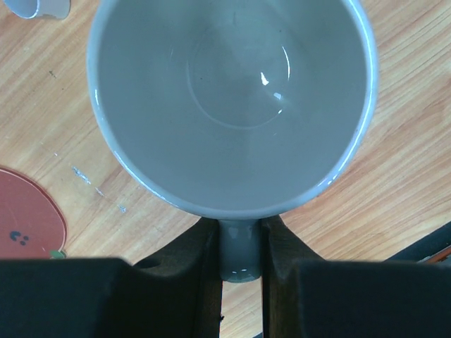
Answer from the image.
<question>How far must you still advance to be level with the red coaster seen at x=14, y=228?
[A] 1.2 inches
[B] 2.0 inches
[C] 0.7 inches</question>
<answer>[C]</answer>
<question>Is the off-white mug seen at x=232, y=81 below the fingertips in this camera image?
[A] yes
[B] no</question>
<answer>[B]</answer>
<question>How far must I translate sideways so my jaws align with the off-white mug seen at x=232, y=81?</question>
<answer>0.3 inches to the left</answer>
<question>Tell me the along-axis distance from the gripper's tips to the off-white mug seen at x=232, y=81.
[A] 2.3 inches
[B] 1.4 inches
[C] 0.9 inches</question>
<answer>[A]</answer>
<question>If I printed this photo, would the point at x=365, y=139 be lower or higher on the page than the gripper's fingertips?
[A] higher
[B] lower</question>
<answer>[A]</answer>
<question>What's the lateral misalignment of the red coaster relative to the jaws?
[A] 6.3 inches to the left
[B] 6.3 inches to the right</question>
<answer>[A]</answer>
